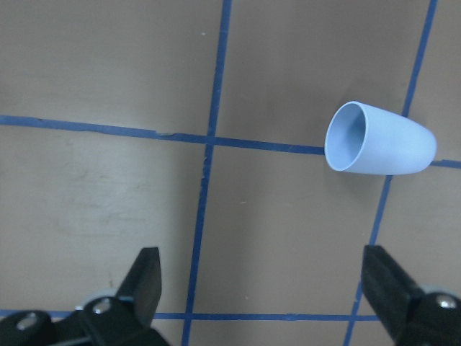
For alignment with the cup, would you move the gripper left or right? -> right
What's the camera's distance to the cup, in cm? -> 34.0
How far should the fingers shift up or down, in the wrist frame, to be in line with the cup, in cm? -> up 3.2
